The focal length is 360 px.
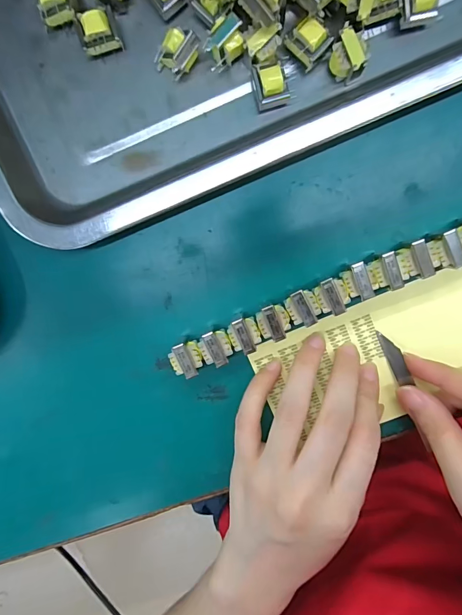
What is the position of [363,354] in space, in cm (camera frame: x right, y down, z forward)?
(8.0, 2.8, 21.7)

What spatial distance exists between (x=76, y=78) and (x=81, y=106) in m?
0.015

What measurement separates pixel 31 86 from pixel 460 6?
23.0 cm

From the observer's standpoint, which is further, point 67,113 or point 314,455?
point 67,113

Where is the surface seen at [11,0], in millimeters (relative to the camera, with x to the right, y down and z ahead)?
(-115, -162, 192)

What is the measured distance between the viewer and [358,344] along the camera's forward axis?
216 millimetres

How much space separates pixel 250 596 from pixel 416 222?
0.235 m

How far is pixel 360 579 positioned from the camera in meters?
0.232

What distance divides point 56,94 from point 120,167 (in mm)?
51

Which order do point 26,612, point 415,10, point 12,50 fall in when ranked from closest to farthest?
1. point 415,10
2. point 12,50
3. point 26,612

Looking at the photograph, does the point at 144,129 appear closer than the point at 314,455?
No

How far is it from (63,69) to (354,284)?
0.197m

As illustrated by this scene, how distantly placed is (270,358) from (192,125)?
14.1cm

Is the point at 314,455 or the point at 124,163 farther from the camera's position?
the point at 124,163

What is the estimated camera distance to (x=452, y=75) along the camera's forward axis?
173 mm

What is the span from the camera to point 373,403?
20.0 centimetres

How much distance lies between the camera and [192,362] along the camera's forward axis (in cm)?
20.3

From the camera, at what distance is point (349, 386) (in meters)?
0.191

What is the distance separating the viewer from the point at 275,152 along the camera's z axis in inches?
7.22

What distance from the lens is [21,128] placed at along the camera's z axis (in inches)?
7.98

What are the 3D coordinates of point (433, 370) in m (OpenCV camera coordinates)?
(0.111, 0.034, 0.197)

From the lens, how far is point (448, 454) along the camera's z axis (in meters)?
0.189

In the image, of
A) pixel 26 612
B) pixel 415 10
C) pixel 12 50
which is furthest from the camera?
pixel 26 612
